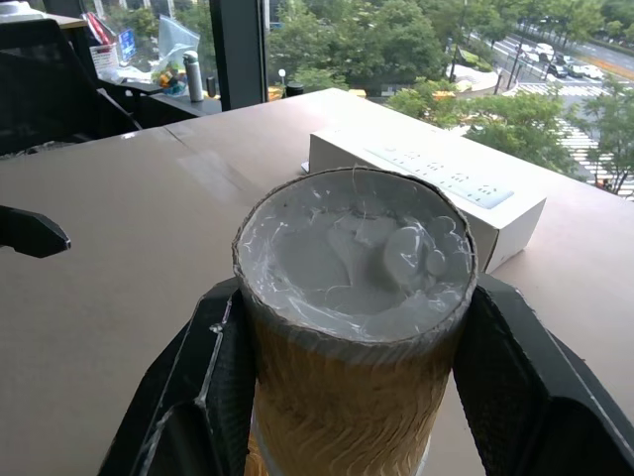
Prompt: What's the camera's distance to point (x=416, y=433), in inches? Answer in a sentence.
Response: The distance between the lens and point (x=416, y=433) is 3.4 inches.

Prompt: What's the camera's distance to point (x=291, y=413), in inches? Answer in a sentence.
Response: The distance between the lens and point (x=291, y=413) is 3.2 inches.

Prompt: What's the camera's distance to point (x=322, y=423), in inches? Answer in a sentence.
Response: The distance between the lens and point (x=322, y=423) is 3.1 inches.

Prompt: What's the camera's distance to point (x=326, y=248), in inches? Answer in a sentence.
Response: The distance between the lens and point (x=326, y=248) is 3.4 inches.

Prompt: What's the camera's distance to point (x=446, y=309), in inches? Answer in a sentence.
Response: The distance between the lens and point (x=446, y=309) is 2.8 inches.

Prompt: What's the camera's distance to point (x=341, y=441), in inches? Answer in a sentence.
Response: The distance between the lens and point (x=341, y=441) is 3.2 inches.

